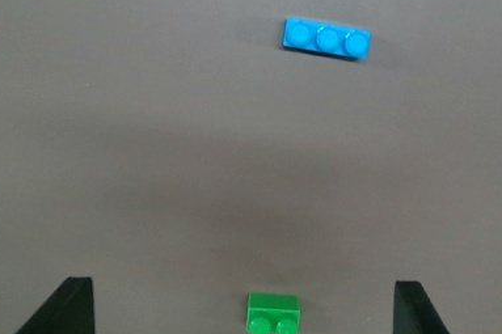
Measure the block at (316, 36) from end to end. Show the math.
Actual size ≈ 9.5 cm
Edge pixels: (285, 31), (370, 46)
Apparent size = sqrt((370 - 285)^2 + (46 - 31)^2) = 86 px
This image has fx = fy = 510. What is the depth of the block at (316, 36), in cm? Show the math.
Distance = focal length * actual size / apparent size = 510 * 9.5 / 86 = 56.3 cm
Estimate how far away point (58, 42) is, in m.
0.591
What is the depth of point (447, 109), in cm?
61.9
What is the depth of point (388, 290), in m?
0.647
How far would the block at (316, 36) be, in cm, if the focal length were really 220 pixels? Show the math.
Distance = focal length * actual size / apparent size = 220 * 9.5 / 86 = 24.3 cm
